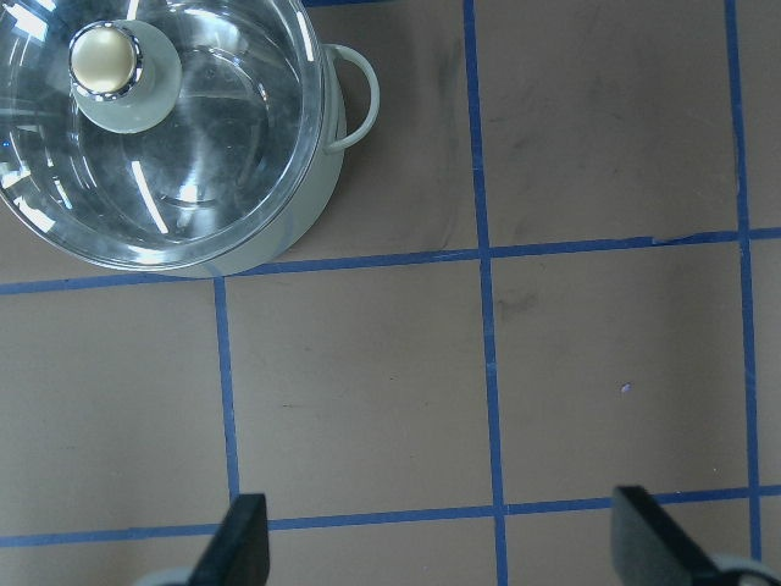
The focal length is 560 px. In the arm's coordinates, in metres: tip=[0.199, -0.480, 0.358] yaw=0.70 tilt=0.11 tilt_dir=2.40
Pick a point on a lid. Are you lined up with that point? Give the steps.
Lid: pixel (153, 171)
Going straight down, the gripper lands at: (414, 362)
Error right in the picture: about -0.203 m
Error up in the picture: about 0.162 m
Picture right, in the arm's axes = (cos(yaw), sin(yaw)) = (cos(0.70), sin(0.70)) = (0.765, 0.644)
Picture up, in the arm's axes = (-sin(yaw), cos(yaw)) = (-0.644, 0.765)
Move = error right * picture right + error up * picture up = -0.203 * (0.765, 0.644) + 0.162 * (-0.644, 0.765) = (-0.260, -0.007) m
Goal = tip + move = (0.199, -0.480) + (-0.260, -0.007) = (-0.061, -0.487) m
Distance to move = sqrt((-0.260)^2 + (-0.007)^2) = 0.260 m
Lined up (within 0.02 m)? 0.260 >= 0.02, so no
